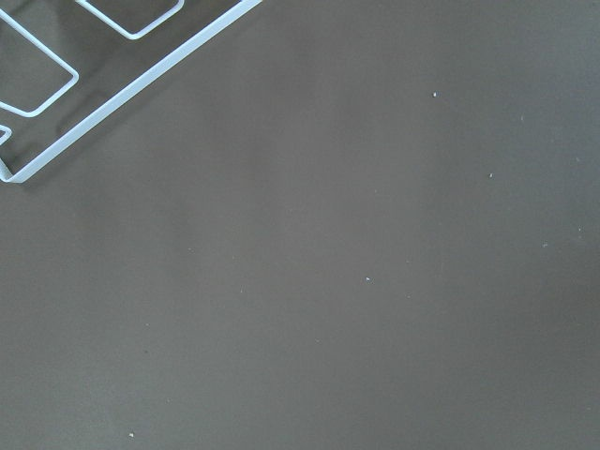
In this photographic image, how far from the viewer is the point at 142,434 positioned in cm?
31.3

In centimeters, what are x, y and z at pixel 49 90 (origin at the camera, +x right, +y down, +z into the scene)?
(-17.5, -9.6, 30.3)

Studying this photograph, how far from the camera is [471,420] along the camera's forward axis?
1.001 feet

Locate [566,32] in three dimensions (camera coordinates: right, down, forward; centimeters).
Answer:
(17.8, -13.1, 29.0)

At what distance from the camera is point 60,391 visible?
0.314m

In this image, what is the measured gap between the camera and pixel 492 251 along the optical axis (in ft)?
0.981

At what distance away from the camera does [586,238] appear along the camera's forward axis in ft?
0.972

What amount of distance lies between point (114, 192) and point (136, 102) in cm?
6.4

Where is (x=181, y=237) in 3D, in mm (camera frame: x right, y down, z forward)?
(-83, 7, 305)

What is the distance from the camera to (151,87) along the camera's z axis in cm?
30.1

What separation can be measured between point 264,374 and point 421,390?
110 mm

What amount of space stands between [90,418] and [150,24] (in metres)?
0.281

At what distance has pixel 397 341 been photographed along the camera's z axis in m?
0.304

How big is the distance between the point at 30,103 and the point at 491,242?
0.334 m

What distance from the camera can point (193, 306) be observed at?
0.307 metres

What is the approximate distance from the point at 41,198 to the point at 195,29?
0.160m

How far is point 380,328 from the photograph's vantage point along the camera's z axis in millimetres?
304

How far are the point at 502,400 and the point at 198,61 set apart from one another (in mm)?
316
